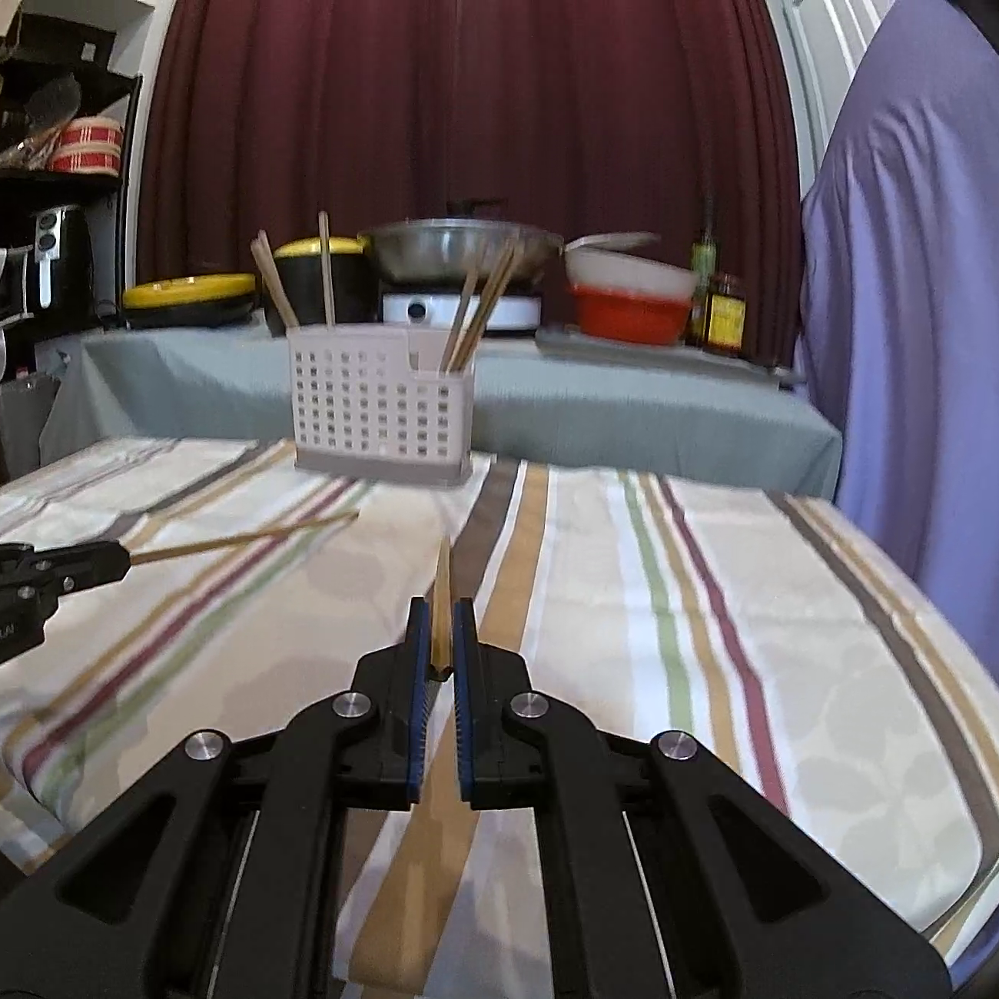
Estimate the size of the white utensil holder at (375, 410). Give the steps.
Actual span ~ 15.0 cm
Edges: (380, 323), (380, 479)
Apparent span = 479 - 323 = 156 px
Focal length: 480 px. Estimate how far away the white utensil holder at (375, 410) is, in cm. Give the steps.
Distance = focal length * actual span / apparent span = 480 * 15.0 / 156 = 46.2 cm
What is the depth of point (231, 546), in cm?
33.1
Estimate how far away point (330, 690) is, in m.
0.209
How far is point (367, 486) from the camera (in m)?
0.451
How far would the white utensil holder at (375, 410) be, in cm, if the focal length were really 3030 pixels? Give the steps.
Distance = focal length * actual span / apparent span = 3030 * 15.0 / 156 = 291.3 cm
